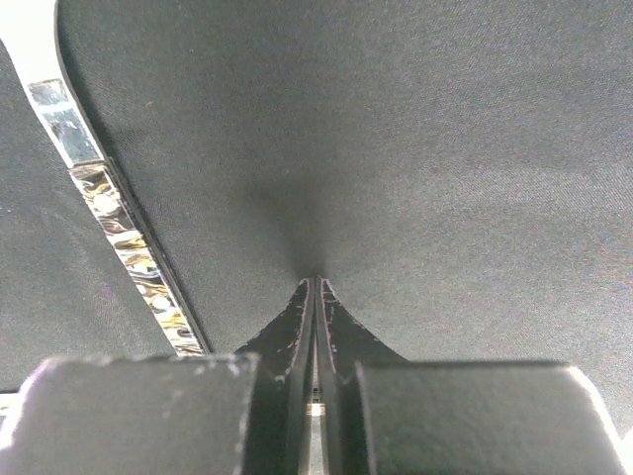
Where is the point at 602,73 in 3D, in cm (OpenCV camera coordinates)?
(7.7, -4.6, 10.4)

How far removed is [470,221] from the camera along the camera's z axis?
5.24 inches

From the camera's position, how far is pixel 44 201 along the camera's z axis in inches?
4.97

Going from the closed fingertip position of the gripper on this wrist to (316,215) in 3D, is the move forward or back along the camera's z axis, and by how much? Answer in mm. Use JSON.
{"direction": "back", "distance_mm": 18}

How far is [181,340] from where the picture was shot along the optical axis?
0.163 meters

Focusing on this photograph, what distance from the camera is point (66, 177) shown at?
121mm

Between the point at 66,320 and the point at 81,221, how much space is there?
0.056 m

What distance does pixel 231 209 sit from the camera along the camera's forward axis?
0.129 metres

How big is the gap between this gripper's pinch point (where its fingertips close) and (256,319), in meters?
0.031

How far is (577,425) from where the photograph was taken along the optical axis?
3.0 cm

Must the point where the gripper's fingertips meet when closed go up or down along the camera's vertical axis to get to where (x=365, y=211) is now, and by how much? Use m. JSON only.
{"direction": "up", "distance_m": 0.028}

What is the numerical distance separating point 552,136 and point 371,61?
0.195ft

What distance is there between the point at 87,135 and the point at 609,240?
0.581 feet

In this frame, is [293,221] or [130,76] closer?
[130,76]

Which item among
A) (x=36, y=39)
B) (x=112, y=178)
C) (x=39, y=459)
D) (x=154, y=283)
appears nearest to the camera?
(x=39, y=459)

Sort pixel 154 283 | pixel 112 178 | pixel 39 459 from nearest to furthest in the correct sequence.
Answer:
pixel 39 459, pixel 112 178, pixel 154 283

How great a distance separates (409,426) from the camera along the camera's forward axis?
30 mm

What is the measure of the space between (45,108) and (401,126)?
0.328 ft

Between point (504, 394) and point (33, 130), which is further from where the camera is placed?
point (33, 130)

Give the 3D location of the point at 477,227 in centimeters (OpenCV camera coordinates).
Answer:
(5.6, -0.5, 13.5)

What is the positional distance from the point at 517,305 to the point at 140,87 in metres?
0.157

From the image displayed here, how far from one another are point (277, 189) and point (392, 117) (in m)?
0.042

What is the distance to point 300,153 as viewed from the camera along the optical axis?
117 mm

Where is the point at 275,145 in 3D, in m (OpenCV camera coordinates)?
(-0.013, -0.029, 0.116)

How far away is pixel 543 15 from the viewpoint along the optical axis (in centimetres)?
9.5

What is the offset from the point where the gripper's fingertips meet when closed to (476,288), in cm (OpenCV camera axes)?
(6.4, 0.0, 0.3)

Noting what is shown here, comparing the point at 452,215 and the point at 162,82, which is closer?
the point at 162,82
